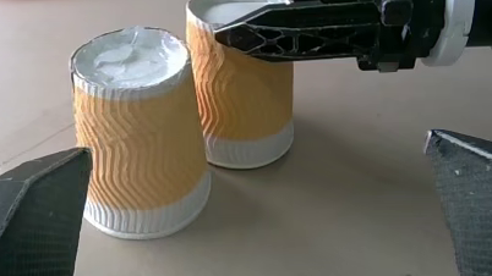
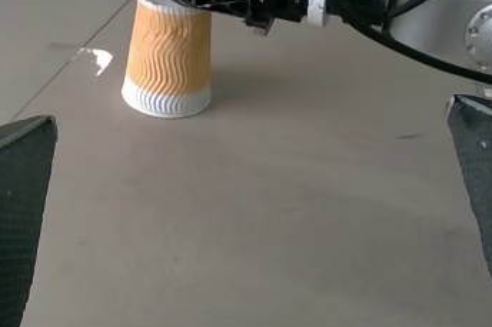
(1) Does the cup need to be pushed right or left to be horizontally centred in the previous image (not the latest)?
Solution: Right.
